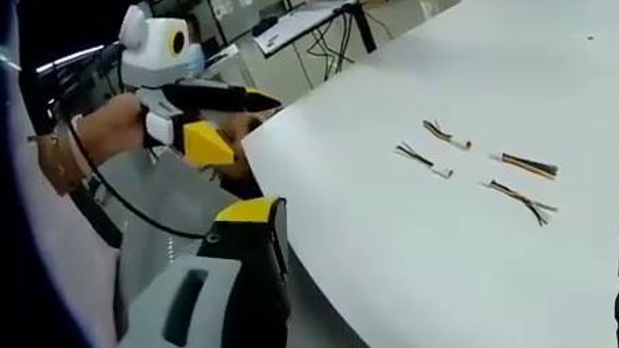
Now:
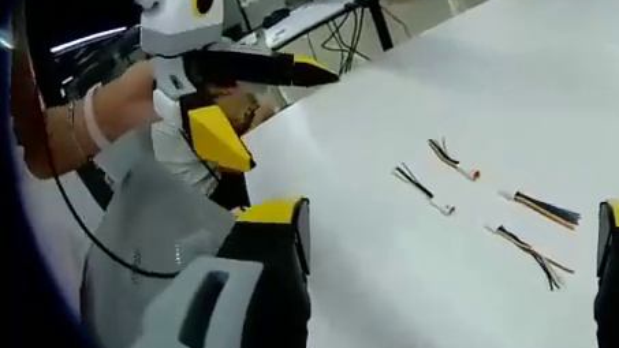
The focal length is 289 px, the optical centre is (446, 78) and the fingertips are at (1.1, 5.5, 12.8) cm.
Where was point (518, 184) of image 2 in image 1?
[504, 148]
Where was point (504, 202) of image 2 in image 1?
[495, 163]
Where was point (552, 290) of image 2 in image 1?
[541, 225]
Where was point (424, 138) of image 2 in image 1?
[419, 120]
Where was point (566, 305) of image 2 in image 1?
[555, 236]
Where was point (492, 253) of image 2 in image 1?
[486, 202]
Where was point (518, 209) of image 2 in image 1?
[507, 167]
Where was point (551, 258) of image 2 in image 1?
[538, 202]
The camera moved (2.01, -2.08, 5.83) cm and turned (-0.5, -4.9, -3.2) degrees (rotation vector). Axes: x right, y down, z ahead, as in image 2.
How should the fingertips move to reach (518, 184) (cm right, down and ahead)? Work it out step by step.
Match in image 1: (504, 148)
Lens distortion: too large to triangulate
Estimated depth ≈ 26.9 cm
Right of the camera ≈ 7.3 cm
Down from the camera ≈ 10.7 cm
From the fingertips = (right, down, depth) − fingertips = (7.3, 10.7, 26.9) − (1.1, 5.5, 12.8) = (6.2, 5.2, 14.1) cm
Is that point where the fingertips would close? no
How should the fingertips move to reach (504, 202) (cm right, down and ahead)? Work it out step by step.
Match in image 1: (495, 163)
Lens distortion: too large to triangulate
Estimated depth ≈ 25.4 cm
Right of the camera ≈ 5.6 cm
Down from the camera ≈ 11.9 cm
From the fingertips = (right, down, depth) − fingertips = (5.6, 11.9, 25.4) − (1.1, 5.5, 12.8) = (4.5, 6.4, 12.6) cm
Is that point where the fingertips would close? no
